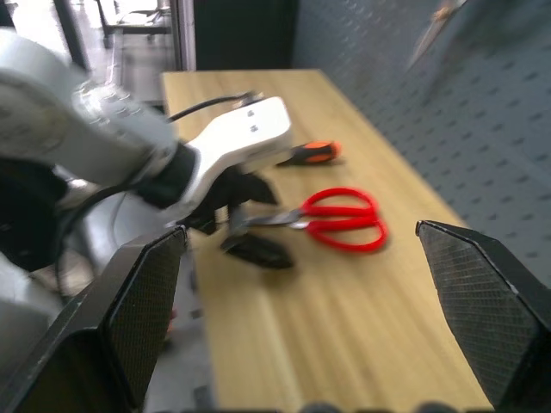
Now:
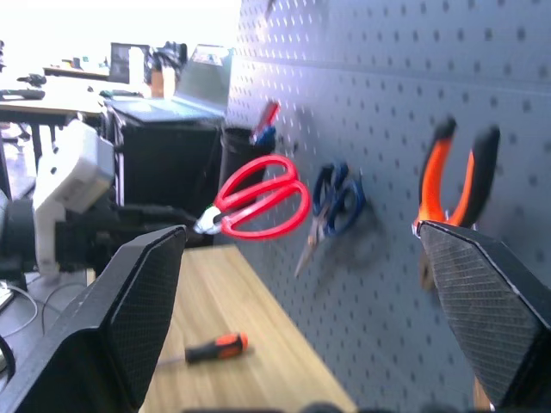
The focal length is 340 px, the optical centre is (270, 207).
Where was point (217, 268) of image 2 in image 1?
[299, 88]
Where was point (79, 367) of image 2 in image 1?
on the gripper
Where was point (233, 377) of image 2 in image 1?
[323, 181]
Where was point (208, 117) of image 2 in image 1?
out of view
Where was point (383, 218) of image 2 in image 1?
out of view
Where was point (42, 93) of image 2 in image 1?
out of view
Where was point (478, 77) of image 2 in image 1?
out of view
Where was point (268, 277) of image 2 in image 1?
[359, 96]
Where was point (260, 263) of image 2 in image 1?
[350, 82]
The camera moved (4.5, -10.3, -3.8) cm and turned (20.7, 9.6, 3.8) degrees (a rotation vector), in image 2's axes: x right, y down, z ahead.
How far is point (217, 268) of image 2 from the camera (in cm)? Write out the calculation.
In image 1: (299, 88)
Lens distortion: small
Without the rotation = (299, 88) rotated by (-20.7, -9.6, -3.8) degrees = (238, 216)
Shift in y = 216 - 268 = -52 px
Pixels from centre = 216 - 207 = 9 px
Depth = (focal length · move down - pixels from centre · move ahead) / shift = (340 · (-10.3) - 9 · (-3.8)) / (-52) = (-3502 - (-34.2)) / (-52) = -3467.8 / (-52) = 66.7 cm
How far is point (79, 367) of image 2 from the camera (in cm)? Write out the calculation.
In image 1: it moves with the camera, so can't triangulate
Depth by eye ≈ 5.9 cm
